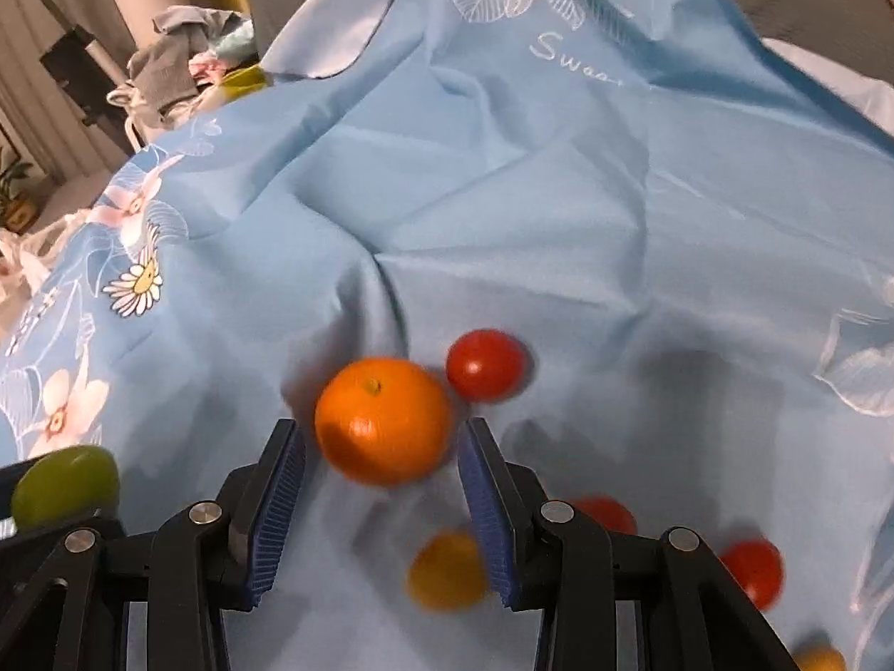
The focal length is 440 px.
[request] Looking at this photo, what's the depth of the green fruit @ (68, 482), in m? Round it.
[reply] 0.10
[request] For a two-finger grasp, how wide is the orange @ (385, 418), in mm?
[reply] 44
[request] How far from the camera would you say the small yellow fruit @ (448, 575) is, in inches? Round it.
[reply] 4
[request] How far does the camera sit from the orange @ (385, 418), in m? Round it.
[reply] 0.13
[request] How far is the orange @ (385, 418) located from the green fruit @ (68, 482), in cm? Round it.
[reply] 10
